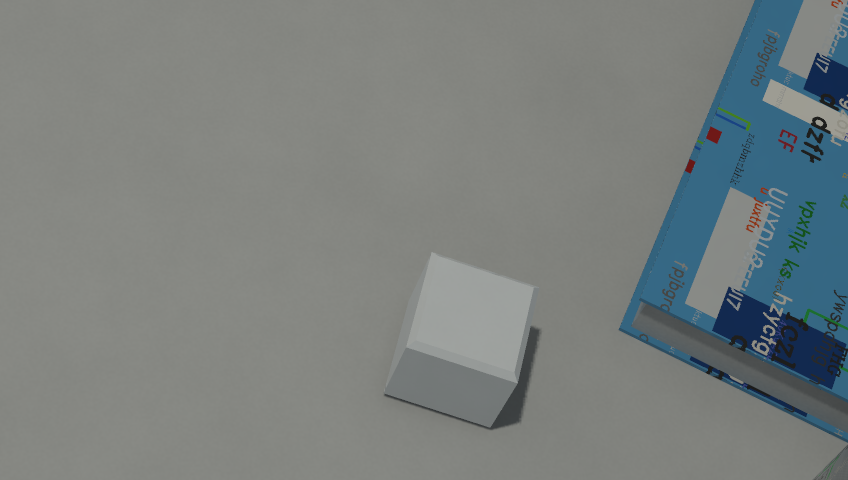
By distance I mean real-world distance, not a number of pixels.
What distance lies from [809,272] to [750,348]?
25 mm

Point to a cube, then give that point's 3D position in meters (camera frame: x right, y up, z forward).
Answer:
(462, 340), at (0.007, -0.019, 0.358)

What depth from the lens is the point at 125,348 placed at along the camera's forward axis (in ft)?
1.199

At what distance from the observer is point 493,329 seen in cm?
36.1

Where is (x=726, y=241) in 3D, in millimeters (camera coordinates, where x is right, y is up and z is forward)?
(63, 0, 395)

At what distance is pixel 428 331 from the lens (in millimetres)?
357

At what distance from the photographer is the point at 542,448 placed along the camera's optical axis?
1.233 feet

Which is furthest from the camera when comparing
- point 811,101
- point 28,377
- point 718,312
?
point 811,101

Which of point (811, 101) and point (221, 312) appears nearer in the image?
point (221, 312)

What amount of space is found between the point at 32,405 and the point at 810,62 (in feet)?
0.621

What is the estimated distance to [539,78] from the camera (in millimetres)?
424

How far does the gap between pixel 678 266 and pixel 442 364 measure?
60 mm

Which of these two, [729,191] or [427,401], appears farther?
[729,191]

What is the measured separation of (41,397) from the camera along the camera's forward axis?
14.02 inches

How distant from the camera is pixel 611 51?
433mm

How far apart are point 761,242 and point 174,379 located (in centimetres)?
12.6

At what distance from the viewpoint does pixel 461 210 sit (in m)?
0.401

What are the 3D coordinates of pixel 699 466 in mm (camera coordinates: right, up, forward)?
(56, -46, 382)
